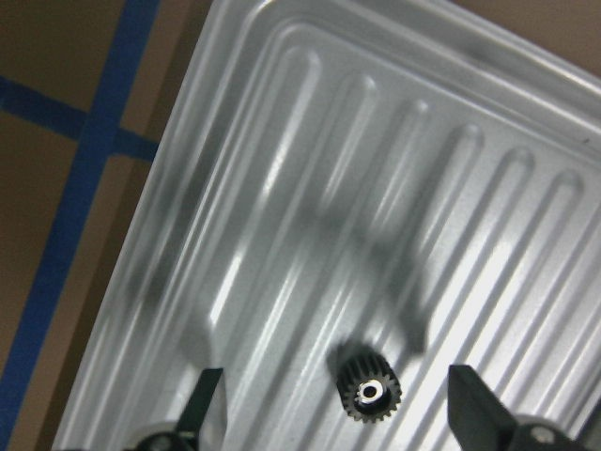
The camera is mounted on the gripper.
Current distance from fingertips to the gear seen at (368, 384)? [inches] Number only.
0.5

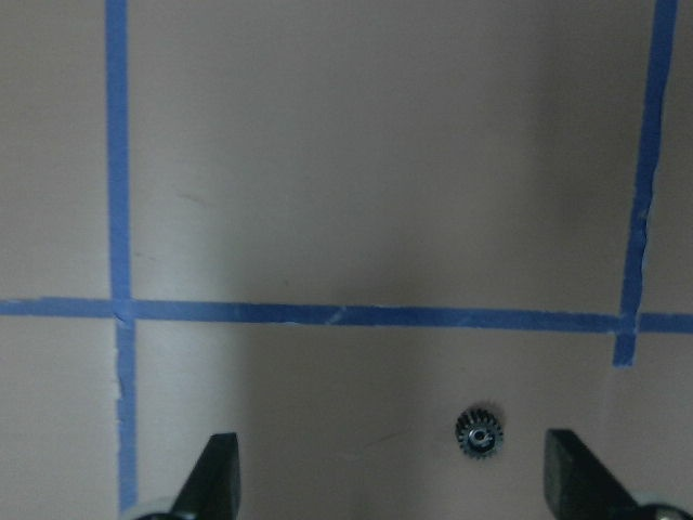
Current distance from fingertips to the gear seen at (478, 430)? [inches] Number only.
4.0

